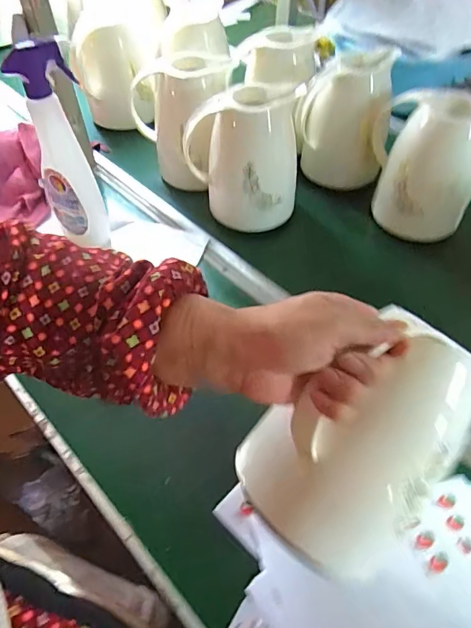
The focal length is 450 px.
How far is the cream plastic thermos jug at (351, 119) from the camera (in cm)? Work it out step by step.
Opposite edges: (353, 51), (331, 189)
Actual size ≈ 24.3 cm
Size in pixels = √((353 − 331)² + (189 − 51)²) = 140 px
Distance = focal length × actual size / size in pixels = 450 × 24.3 / 140 = 78.1 cm
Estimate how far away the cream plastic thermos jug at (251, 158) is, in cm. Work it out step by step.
Opposite edges: (243, 83), (243, 232)
Actual size ≈ 23.8 cm
Size in pixels = 232 − 83 = 149 px
Distance = focal length × actual size / size in pixels = 450 × 23.8 / 149 = 71.9 cm
